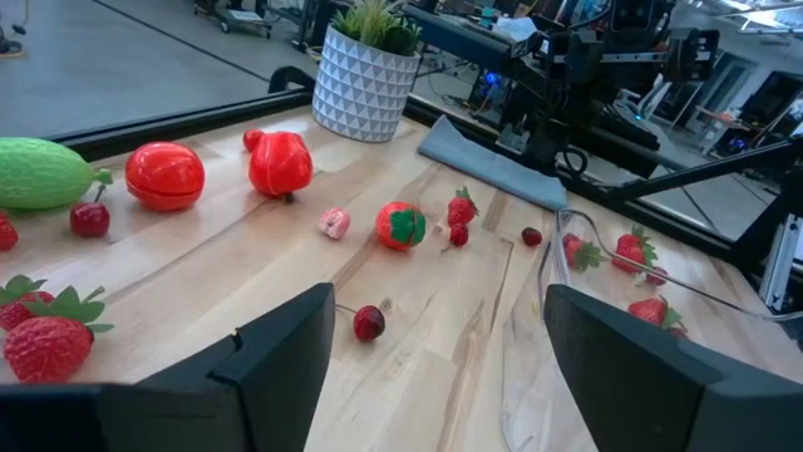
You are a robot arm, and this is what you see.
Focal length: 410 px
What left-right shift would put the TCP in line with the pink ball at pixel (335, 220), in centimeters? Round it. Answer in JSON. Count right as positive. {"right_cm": -7}
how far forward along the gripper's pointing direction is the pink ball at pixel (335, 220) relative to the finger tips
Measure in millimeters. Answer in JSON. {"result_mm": 228}
